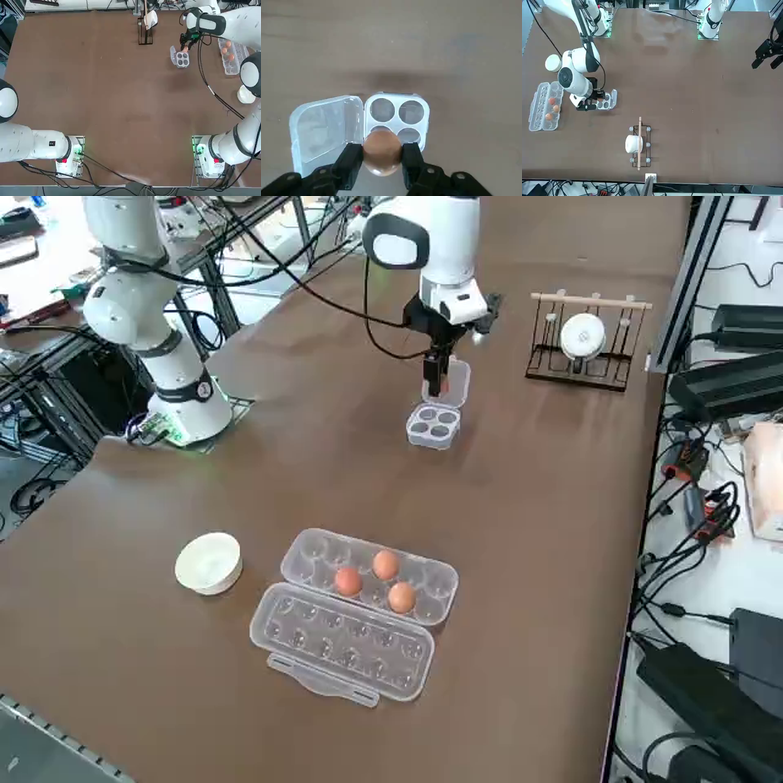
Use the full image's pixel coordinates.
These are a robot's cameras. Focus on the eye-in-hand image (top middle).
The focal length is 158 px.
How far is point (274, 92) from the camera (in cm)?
28.4
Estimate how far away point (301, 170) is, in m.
0.19
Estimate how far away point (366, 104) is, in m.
0.25
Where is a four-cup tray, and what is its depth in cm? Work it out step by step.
Position in the image: (397, 115)
Edge pixels: (364, 113), (428, 124)
Size in pixels = √((428 − 364)² + (124 − 113)²) = 65 px
Actual size ≈ 10.5 cm
Distance from the camera = focal length × actual size ÷ size in pixels = 158 × 10.5 ÷ 65 = 25.5 cm
